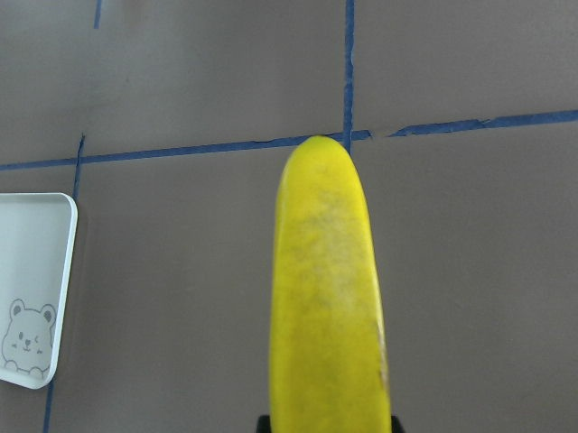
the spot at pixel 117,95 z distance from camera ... 58.7 cm.
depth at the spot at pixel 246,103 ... 49.5 cm.
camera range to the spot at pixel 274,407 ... 11.9 cm.
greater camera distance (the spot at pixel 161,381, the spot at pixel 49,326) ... The spot at pixel 49,326.
